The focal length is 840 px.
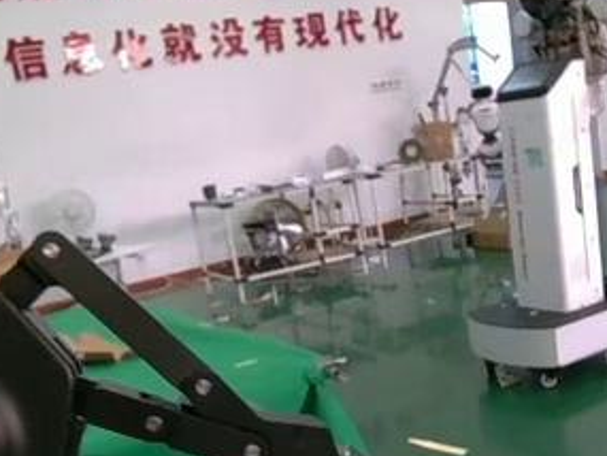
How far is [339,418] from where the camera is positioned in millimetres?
1394

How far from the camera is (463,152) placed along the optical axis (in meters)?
6.476

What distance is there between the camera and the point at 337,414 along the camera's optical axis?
1.398m

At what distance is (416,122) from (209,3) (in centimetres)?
184.7

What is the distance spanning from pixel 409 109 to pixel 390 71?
1.109 feet

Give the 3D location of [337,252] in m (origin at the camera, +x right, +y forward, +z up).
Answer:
(0.258, 6.215, -0.190)

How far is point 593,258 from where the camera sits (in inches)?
124.98

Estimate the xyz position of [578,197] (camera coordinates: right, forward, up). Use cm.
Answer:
(103.5, 311.8, 11.4)

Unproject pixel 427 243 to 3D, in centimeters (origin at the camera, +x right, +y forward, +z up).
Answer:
(98.6, 662.8, -13.5)

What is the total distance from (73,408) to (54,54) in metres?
6.076

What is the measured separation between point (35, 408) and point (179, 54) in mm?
6191

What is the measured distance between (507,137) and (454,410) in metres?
1.061

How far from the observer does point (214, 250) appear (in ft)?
20.723

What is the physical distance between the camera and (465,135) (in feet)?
21.417

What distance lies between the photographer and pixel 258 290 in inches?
239.35

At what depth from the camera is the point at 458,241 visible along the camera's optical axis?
6.514 meters

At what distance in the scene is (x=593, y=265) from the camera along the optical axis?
3176 mm

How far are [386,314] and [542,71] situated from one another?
2.134 meters
